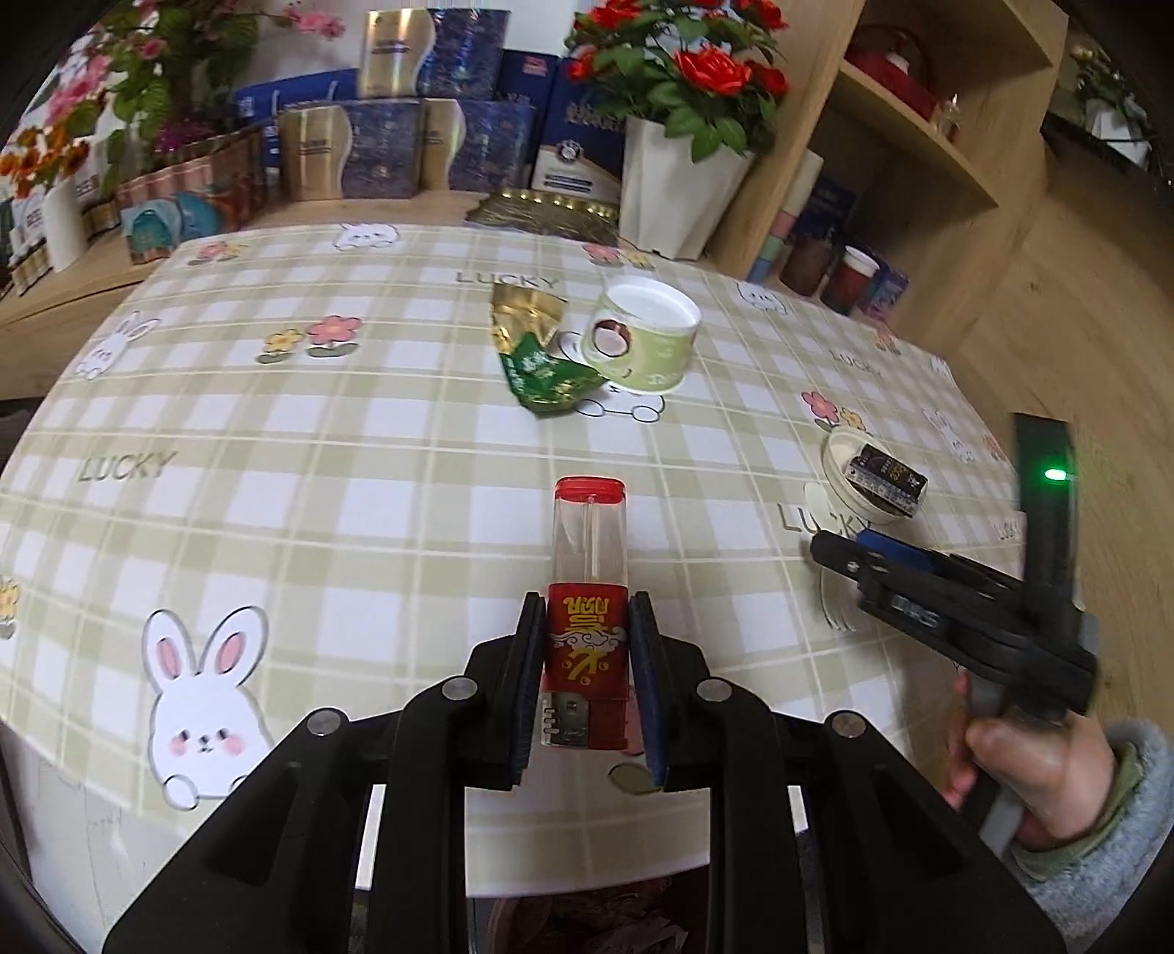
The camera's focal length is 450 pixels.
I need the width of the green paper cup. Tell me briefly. Around 7.1 cm, I'd say.
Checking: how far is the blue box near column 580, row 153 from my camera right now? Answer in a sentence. The camera is 61.2 cm from the blue box near column 580, row 153.
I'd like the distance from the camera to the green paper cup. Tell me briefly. Estimated at 27.5 cm.
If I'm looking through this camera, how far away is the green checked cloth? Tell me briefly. 22.0 cm, roughly.
